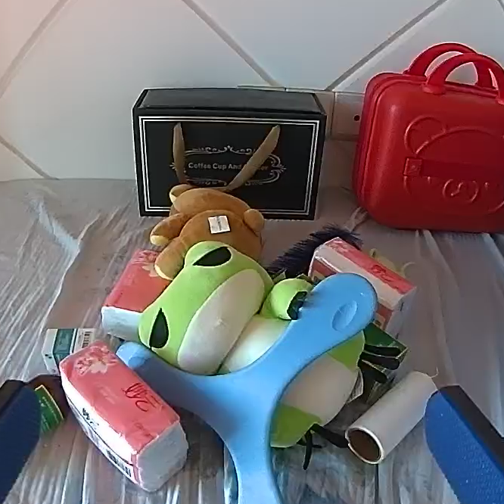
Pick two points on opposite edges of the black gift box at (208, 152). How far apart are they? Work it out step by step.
Physical span ≈ 27.1 cm
Opposite edges: (134, 151), (322, 155)
Apparent span = √((322 - 134)² + (155 - 151)²) = 188 px
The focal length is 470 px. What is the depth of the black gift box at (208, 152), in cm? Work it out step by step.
Depth = focal length · physical span / apparent span = 470 · 27.1 / 188 = 67.8 cm
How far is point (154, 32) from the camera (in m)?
0.668
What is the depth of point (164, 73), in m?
0.708
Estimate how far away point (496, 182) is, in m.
0.618
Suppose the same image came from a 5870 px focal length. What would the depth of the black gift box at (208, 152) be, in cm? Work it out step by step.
Depth = focal length · physical span / apparent span = 5870 · 27.1 / 188 = 846.2 cm
